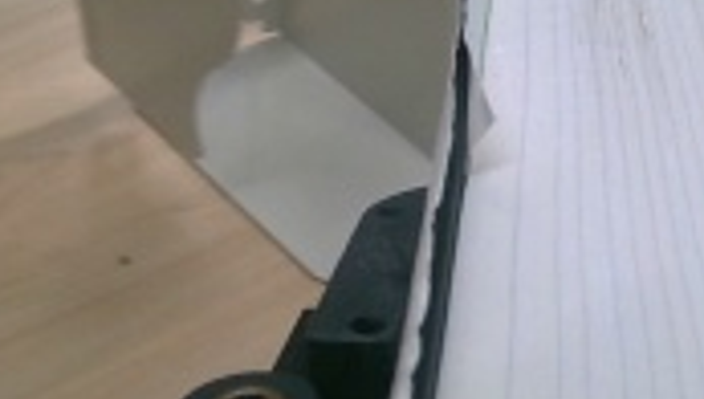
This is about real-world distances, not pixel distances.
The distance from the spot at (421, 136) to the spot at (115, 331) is 0.154 meters.
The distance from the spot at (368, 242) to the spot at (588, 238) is 0.023 meters.
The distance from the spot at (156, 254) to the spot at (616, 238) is 0.292 meters.
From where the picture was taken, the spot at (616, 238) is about 0.089 meters away.
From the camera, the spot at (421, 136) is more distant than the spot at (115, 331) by 0.068 meters.
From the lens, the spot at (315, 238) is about 0.373 meters away.
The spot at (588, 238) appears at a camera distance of 0.089 meters.
